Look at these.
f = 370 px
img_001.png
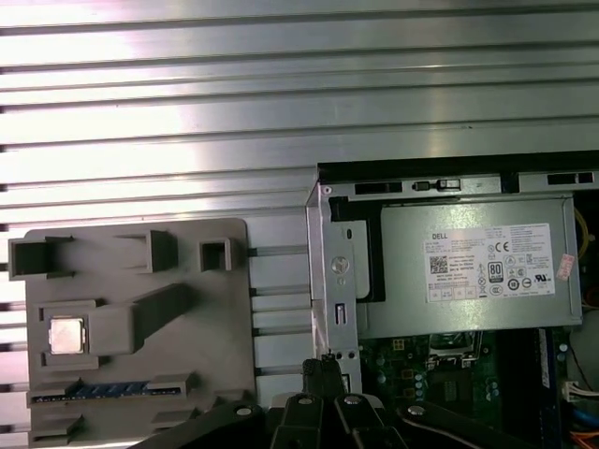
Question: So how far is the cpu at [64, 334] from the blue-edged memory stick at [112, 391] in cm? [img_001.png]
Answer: approximately 7.1 centimeters

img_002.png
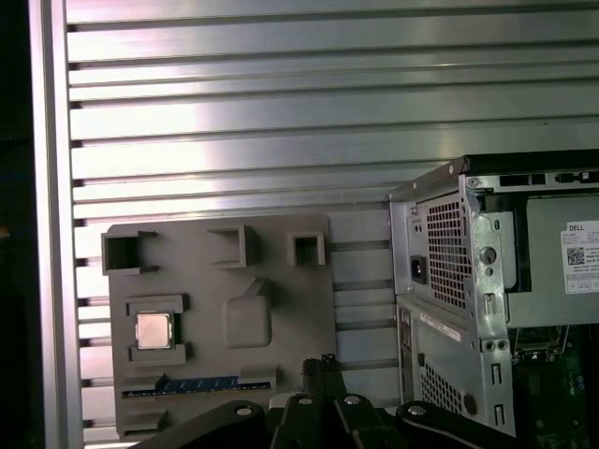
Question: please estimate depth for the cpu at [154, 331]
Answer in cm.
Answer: approximately 34.7 centimeters

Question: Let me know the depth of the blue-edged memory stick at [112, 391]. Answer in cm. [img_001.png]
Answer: approximately 34.3 centimeters

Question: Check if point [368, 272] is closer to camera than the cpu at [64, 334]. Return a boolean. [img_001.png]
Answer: true

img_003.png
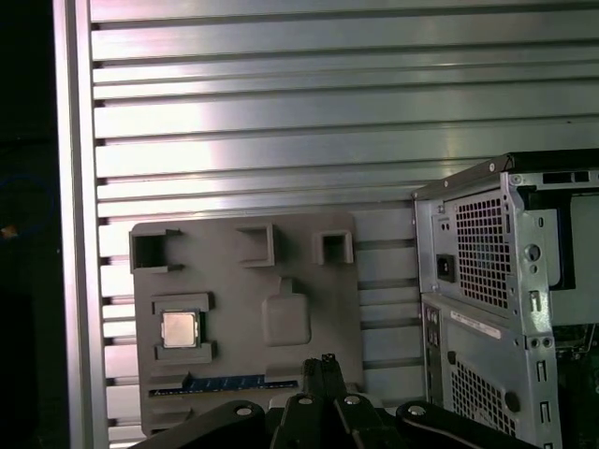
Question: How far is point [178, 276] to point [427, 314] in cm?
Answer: approximately 24.4 centimeters

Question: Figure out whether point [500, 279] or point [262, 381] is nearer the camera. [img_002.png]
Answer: point [500, 279]

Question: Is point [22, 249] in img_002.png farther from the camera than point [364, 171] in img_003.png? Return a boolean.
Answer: true

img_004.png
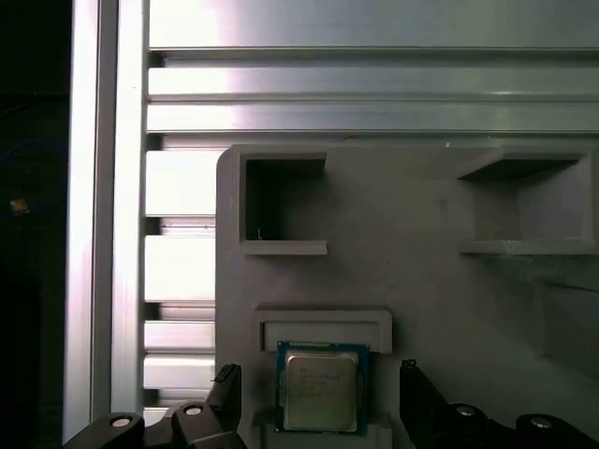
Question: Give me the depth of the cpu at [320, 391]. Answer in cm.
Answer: approximately 14.9 centimeters

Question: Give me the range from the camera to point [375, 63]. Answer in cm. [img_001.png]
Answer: approximately 38.3 centimeters

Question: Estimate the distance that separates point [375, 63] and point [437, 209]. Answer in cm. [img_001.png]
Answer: approximately 23.1 centimeters

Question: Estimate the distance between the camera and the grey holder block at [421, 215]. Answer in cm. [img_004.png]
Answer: approximately 16.5 centimeters

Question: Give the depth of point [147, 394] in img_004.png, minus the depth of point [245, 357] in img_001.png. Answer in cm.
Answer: -19.1 centimeters

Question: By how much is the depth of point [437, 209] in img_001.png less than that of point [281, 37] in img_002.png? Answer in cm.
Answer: 16.3 centimeters

